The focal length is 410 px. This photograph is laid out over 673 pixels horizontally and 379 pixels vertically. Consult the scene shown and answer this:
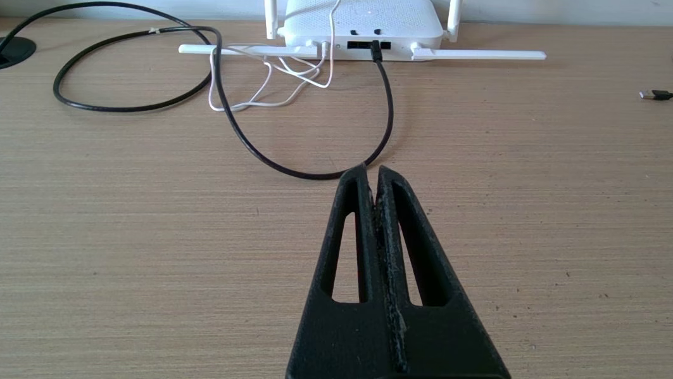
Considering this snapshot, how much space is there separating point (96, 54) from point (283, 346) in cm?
47.3

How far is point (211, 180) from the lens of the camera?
38.6 centimetres

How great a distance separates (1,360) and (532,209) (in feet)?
1.397

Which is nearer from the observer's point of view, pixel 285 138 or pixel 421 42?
pixel 285 138

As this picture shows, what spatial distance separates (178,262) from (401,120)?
0.266 metres

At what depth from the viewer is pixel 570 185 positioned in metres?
0.389

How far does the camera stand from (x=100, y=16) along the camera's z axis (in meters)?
0.622

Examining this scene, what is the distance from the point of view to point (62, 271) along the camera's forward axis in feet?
1.052

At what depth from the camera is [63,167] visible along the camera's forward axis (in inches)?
15.61

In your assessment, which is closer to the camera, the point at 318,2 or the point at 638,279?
the point at 638,279

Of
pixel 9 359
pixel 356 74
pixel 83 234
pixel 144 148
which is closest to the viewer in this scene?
pixel 9 359

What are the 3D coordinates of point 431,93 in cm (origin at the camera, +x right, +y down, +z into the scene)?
(11.0, -11.2, 48.4)

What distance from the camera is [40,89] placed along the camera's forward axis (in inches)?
19.13

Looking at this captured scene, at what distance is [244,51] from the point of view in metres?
0.518

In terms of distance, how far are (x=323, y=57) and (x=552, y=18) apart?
361 millimetres

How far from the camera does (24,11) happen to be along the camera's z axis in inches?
25.01

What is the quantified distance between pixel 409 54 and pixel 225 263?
355mm

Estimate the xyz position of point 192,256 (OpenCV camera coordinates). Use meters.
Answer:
(-0.116, 0.054, 0.331)

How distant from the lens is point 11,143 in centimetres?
42.0

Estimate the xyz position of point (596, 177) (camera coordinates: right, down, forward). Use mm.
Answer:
(249, -11, 396)

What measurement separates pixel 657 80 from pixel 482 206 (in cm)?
33.6

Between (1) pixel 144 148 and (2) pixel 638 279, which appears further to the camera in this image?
(1) pixel 144 148

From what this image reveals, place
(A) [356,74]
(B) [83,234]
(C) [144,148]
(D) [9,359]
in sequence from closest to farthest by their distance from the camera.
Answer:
1. (D) [9,359]
2. (B) [83,234]
3. (C) [144,148]
4. (A) [356,74]
